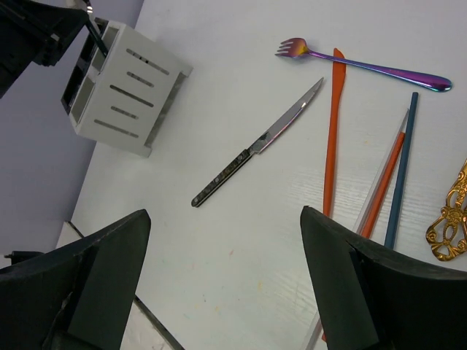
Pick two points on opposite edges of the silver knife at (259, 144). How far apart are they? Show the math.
Real size ≈ 21.7 cm
Opposite edges: (193, 206), (316, 91)
Size in pixels = √((316 - 193)² + (206 - 91)²) = 168 px
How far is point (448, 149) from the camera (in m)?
0.21
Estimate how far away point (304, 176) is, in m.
0.30
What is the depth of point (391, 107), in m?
0.25
